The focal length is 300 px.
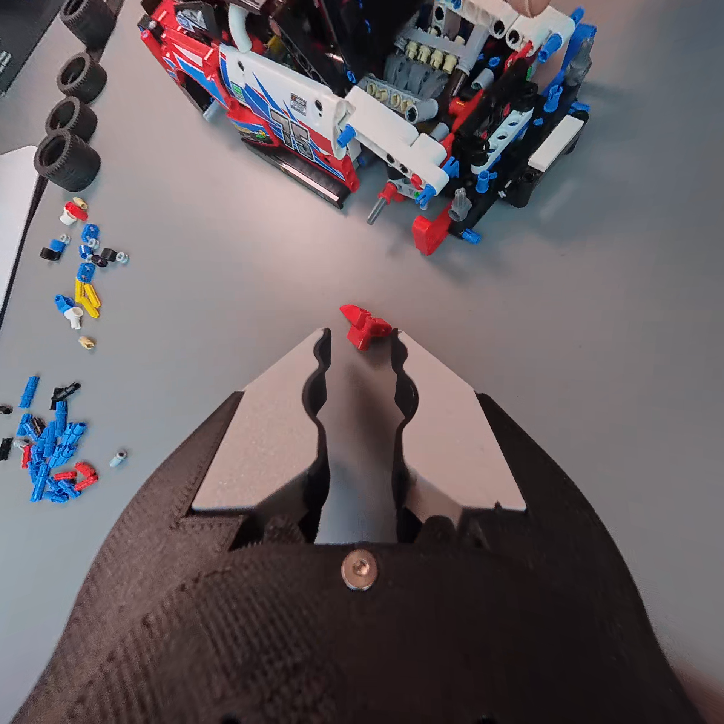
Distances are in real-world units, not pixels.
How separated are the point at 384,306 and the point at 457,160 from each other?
0.077 m

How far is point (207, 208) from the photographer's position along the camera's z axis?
216 mm

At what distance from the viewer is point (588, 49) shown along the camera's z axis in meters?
0.128

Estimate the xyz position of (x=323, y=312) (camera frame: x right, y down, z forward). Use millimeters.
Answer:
(-22, -29, 174)

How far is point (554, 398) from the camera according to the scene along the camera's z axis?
0.133m

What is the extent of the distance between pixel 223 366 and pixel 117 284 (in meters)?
0.122

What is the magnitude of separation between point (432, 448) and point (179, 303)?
0.201m

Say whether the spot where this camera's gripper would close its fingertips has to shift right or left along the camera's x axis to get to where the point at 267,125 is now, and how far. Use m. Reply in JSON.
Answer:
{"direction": "left", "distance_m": 0.058}

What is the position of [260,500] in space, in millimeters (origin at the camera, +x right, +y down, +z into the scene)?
(-22, 29, 64)

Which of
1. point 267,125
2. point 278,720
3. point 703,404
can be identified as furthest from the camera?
point 267,125

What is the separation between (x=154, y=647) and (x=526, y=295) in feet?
0.539

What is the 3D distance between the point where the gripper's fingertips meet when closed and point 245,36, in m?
0.165

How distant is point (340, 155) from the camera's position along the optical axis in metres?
0.159

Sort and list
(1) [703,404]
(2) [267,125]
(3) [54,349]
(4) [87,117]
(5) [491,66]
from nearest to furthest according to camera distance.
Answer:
(1) [703,404] < (5) [491,66] < (2) [267,125] < (3) [54,349] < (4) [87,117]

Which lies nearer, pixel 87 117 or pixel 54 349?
pixel 54 349

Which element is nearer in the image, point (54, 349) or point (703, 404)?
point (703, 404)

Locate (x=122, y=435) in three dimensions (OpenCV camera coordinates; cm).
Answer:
(-15.5, 4.8, 19.6)

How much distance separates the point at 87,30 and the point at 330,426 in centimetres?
44.5

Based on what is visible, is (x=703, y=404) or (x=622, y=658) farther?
(x=703, y=404)

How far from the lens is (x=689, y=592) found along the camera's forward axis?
0.108 metres

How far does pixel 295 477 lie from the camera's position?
69mm

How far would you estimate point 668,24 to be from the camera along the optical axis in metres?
0.150

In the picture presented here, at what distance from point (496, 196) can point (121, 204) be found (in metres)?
0.278

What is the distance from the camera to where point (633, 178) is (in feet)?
0.463

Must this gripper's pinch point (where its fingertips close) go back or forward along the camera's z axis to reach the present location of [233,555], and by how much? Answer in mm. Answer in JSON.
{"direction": "back", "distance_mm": 101}

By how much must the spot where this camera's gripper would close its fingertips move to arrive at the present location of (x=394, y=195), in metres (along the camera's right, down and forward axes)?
(0.017, -0.073, 0.006)

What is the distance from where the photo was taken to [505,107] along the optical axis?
0.138m
